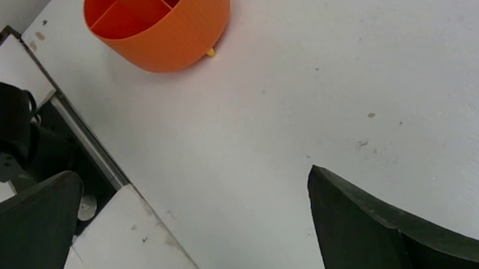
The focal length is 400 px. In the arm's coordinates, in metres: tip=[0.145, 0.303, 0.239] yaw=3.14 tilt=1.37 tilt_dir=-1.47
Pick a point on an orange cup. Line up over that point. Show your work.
Orange cup: at (161, 27)
Spot straight below the gripper: (325, 258)
Gap right in the picture ~ -0.100 m
Gap up in the picture ~ 0.204 m
Picture right, in the arm's axes = (cos(yaw), sin(yaw)) = (cos(3.14), sin(3.14)) = (-1.000, 0.002)
Picture up, in the arm's axes = (-sin(yaw), cos(yaw)) = (-0.002, -1.000)
Move = gap right * picture right + gap up * picture up = -0.100 * (-1.000, 0.002) + 0.204 * (-0.002, -1.000) = (0.100, -0.204) m
New position = tip + move = (0.145, 0.303) + (0.100, -0.204) = (0.245, 0.099) m
Length of the move = sqrt(0.100**2 + (-0.204)**2) = 0.227 m
Already lined up (within 0.02 m)? 0.227 >= 0.02, so no
